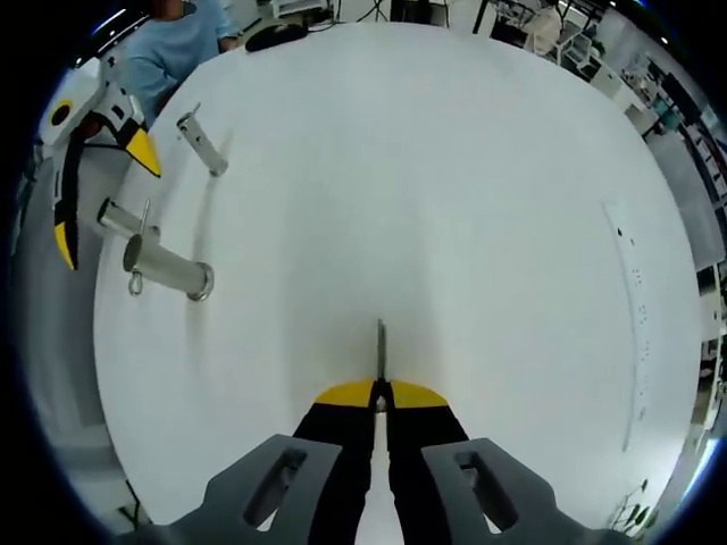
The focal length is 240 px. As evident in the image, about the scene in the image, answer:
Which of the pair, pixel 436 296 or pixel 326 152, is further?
pixel 326 152

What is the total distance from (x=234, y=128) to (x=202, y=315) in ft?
0.570

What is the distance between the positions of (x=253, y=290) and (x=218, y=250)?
0.043 m

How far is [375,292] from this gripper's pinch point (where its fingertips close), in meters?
0.054

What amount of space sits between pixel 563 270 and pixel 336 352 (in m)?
0.171

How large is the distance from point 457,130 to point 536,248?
118 mm

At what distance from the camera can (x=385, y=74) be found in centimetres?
19.3

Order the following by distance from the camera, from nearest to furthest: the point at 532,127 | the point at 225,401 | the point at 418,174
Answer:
the point at 225,401, the point at 418,174, the point at 532,127

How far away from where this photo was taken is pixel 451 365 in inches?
4.92

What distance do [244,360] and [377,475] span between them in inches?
4.13

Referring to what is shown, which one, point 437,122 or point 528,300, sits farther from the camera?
point 437,122

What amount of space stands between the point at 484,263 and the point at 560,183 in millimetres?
133

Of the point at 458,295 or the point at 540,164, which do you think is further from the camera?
the point at 540,164

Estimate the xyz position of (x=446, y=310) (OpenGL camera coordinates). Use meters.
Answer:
(0.041, -0.019, -0.133)

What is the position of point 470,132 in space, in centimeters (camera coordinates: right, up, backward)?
(8.3, 12.6, -17.1)

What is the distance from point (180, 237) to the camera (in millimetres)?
140

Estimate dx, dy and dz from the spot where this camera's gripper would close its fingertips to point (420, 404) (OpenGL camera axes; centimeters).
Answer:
(1.3, 1.3, 4.4)

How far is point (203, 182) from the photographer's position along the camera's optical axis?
0.153m

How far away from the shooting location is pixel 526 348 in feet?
0.418

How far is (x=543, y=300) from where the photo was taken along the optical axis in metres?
0.135

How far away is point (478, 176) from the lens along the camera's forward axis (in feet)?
0.517

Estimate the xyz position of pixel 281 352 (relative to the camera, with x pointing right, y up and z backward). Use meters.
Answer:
(-0.053, -0.043, -0.124)

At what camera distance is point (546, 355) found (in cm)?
12.6

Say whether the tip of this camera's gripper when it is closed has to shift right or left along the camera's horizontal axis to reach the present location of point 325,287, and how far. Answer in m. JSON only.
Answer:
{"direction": "left", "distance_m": 0.032}

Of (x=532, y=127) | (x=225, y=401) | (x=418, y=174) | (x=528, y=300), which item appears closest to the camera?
(x=225, y=401)

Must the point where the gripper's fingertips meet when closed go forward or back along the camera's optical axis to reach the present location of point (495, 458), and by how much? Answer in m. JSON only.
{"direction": "back", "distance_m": 0.081}

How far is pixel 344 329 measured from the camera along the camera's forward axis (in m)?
0.128
